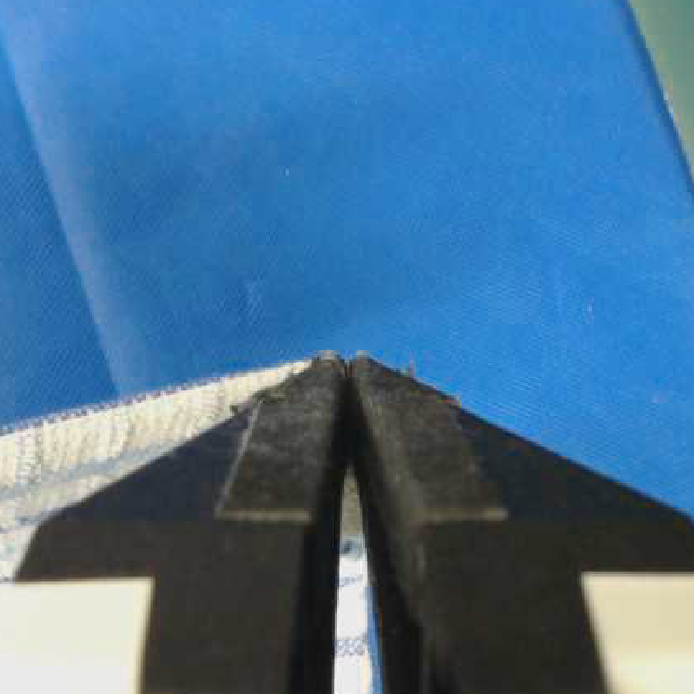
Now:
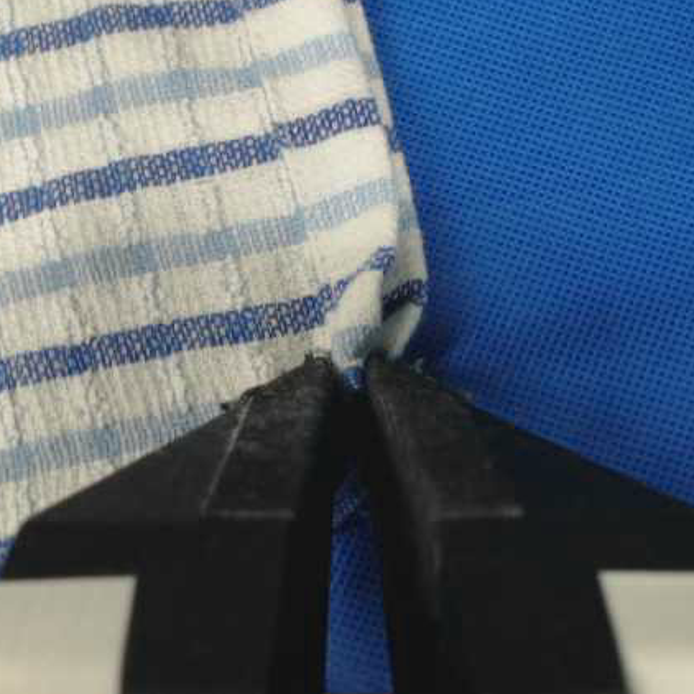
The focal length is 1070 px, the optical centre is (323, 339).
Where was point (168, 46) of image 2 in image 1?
hidden
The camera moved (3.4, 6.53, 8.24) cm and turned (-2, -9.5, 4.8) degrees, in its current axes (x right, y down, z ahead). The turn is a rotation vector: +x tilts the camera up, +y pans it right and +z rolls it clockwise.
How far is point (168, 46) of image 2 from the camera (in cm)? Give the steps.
Same point in image 1: hidden, so can't triangulate
Depth ~ 18.0 cm
